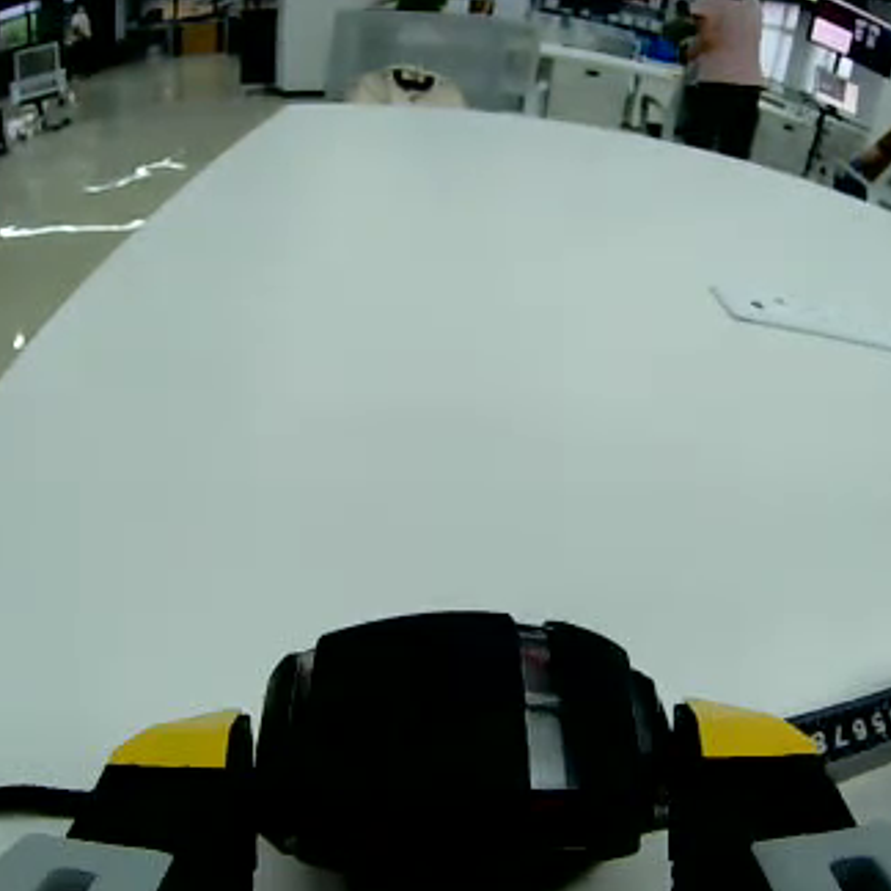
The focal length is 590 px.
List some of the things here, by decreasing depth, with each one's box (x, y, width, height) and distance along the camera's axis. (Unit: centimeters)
1. white chair: [8, 44, 64, 85]; 338.0 cm
2. computer monitor: [814, 69, 47, 47]; 273.2 cm
3. white chair: [346, 66, 119, 41]; 124.0 cm

